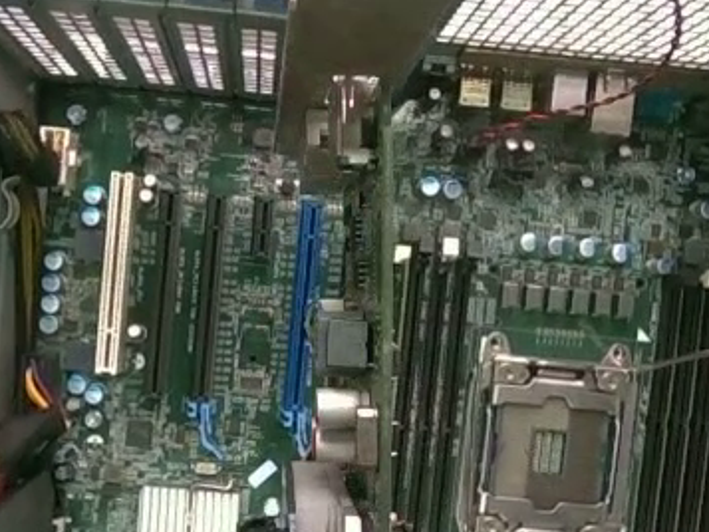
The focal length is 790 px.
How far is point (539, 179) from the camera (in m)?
0.345
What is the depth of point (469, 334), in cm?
34.7
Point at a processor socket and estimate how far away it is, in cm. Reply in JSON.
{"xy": [547, 441], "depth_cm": 34.8}
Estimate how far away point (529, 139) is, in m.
0.340
